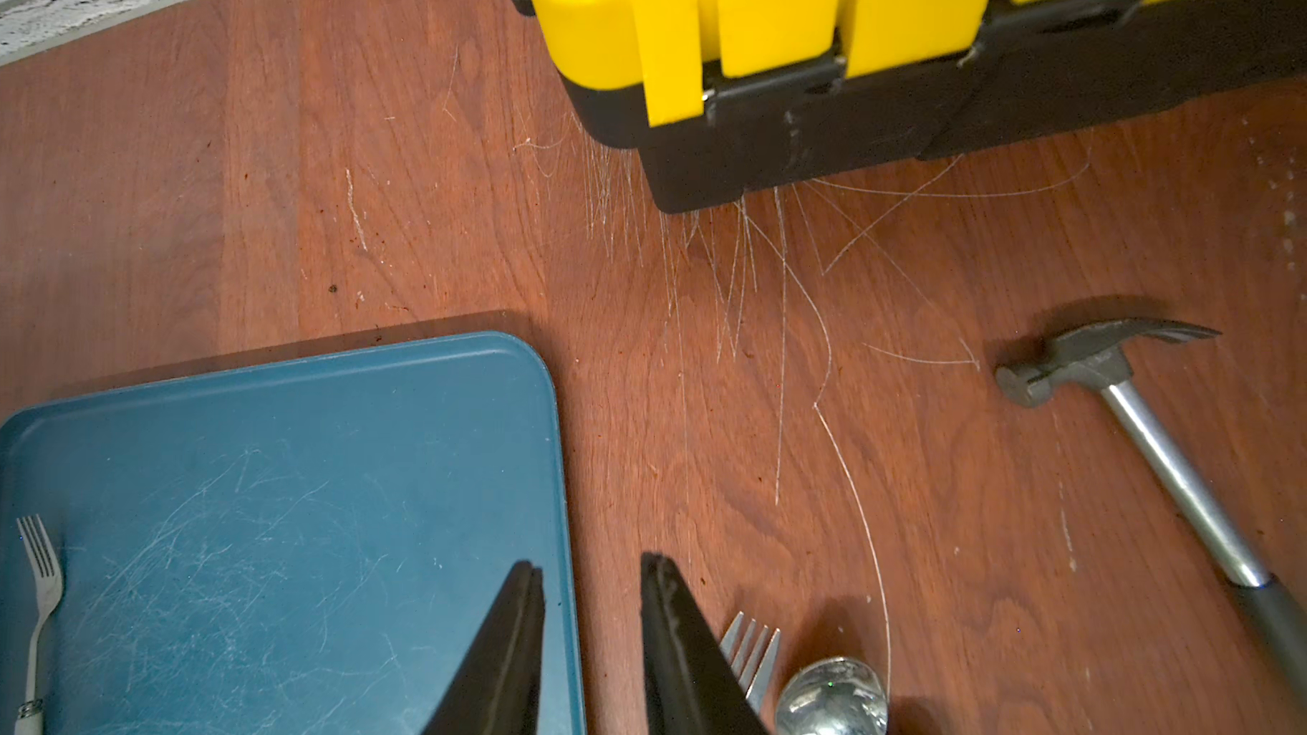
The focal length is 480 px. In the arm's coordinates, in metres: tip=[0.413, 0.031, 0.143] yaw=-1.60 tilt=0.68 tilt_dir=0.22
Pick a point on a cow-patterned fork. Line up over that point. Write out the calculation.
Cow-patterned fork: at (39, 551)
Spot straight below the gripper: (661, 495)
Error right in the image ≈ -0.363 m
Error up in the image ≈ -0.042 m
Image right, in the arm's axes = (cos(yaw), sin(yaw)) = (cos(-1.60), sin(-1.60)) = (-0.029, -1.000)
Image up, in the arm's axes = (-sin(yaw), cos(yaw)) = (1.000, -0.029)
Move = error right · image right + error up · image up = -0.363 · (-0.029, -1.000) + (-0.042) · (1.000, -0.029) = (-0.031, 0.364) m
Target = tip + move = (0.413, 0.031) + (-0.031, 0.364) = (0.382, 0.395) m
Distance to move = √((-0.031)² + 0.364²) = 0.365 m
Already lined up (within 0.02 m)? 0.365 ≥ 0.02, so no
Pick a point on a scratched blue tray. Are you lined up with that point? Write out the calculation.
Scratched blue tray: at (292, 518)
Spot straight below the gripper: (661, 495)
Error right in the image ≈ -0.196 m
Error up in the image ≈ -0.018 m
Image right, in the arm's axes = (cos(yaw), sin(yaw)) = (cos(-1.60), sin(-1.60)) = (-0.029, -1.000)
Image up, in the arm's axes = (-sin(yaw), cos(yaw)) = (1.000, -0.029)
Move = error right · image right + error up · image up = -0.196 · (-0.029, -1.000) + (-0.018) · (1.000, -0.029) = (-0.012, 0.197) m
Target = tip + move = (0.413, 0.031) + (-0.012, 0.197) = (0.401, 0.228) m
Distance to move = √((-0.012)² + 0.197²) = 0.197 m
Lined up (within 0.02 m)? 0.197 ≥ 0.02, so no
